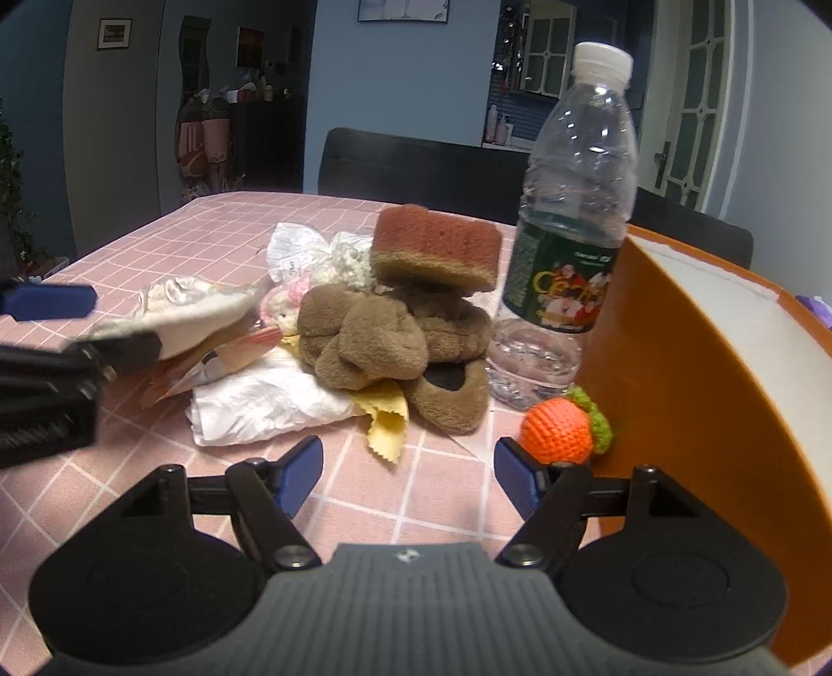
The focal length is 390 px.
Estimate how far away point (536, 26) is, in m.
1.65
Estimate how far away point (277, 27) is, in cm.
260.9
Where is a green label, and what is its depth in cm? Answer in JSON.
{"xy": [572, 234], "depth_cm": 17.8}
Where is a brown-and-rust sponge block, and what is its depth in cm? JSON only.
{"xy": [437, 250], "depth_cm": 19.3}
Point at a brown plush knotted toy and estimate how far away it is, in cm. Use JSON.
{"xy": [375, 343], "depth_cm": 18.2}
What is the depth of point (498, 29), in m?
1.33
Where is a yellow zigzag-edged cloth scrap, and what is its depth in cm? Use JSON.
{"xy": [388, 421], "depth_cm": 19.8}
